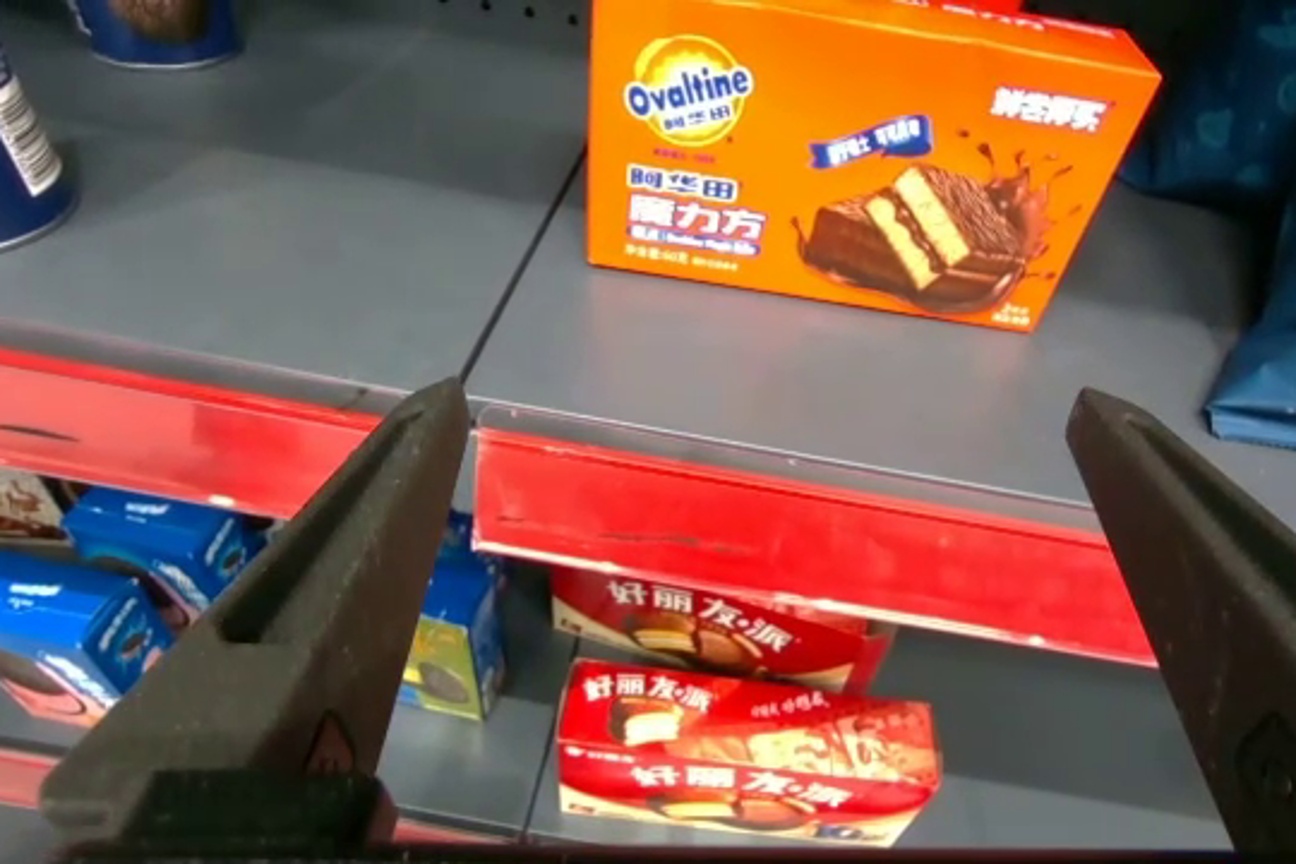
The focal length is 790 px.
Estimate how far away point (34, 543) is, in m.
0.643
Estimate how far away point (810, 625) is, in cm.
57.6
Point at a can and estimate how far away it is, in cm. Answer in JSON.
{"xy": [15, 195], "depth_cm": 26.7}
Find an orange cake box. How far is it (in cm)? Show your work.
Position in the image: (858, 147)
Edges: (590, 100), (1107, 182)
Size in the image = sqrt((1107 - 590)^2 + (182 - 100)^2) = 523 px
True size: about 17.8 cm
Distance from the camera = focal length * true size / size in the image = 790 * 17.8 / 523 = 26.9 cm
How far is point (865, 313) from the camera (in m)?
0.310
